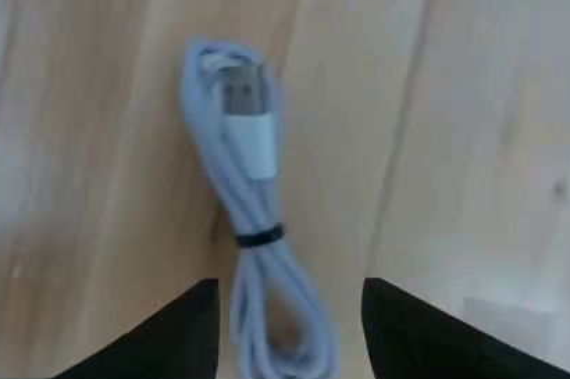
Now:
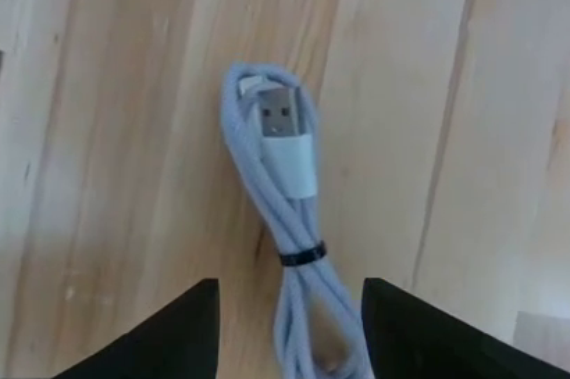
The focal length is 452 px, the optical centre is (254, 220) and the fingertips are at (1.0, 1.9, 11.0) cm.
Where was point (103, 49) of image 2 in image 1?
[58, 12]
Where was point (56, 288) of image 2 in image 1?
[1, 266]
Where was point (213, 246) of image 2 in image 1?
[169, 226]
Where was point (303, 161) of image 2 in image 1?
[264, 142]
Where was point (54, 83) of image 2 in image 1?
[3, 46]
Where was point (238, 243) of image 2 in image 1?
[194, 224]
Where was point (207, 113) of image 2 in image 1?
[167, 87]
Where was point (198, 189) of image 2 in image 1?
[155, 167]
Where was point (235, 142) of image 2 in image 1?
[195, 118]
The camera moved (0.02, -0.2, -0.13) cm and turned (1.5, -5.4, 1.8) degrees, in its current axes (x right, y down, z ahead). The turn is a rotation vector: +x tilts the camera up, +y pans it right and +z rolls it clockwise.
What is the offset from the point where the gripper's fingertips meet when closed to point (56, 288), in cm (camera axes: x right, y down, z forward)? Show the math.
In image 1: (1, 266)
Lens distortion: small
With the camera's turn undone = (1, 266) rotated by (-1.5, 5.4, -1.8) degrees = (55, 283)
Parallax in y = 283 - 288 = -5 px, too small to triangulate
Depth by eye ≈ 12.9 cm
Right of the camera = (x - centre x) * depth / focal length = (56 - 254) * 12.9 / 452 = -5.7 cm
Down from the camera = (y - centre y) * depth / focal length = (288 - 220) * 12.9 / 452 = 1.9 cm
Offset = (right, down, depth) - fingertips = (-5.7, 1.9, 12.9) - (1.0, 1.9, 11.0) = (-6.7, 0.0, 1.9) cm
Between the fingers? no
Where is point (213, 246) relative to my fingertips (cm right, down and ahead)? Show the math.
In image 1: (169, 226)
Lens distortion: small
With the camera's turn undone = (169, 226) rotated by (-1.5, 5.4, -1.8) degrees = (213, 240)
Parallax in y = 240 - 246 = -6 px, too small to triangulate
Depth by eye ≈ 13.7 cm
Right of the camera = (x - centre x) * depth / focal length = (213 - 254) * 13.7 / 452 = -1.2 cm
Down from the camera = (y - centre y) * depth / focal length = (246 - 220) * 13.7 / 452 = 0.8 cm
Offset = (right, down, depth) - fingertips = (-1.2, 0.8, 13.7) - (1.0, 1.9, 11.0) = (-2.2, -1.1, 2.7) cm
Between the fingers? no
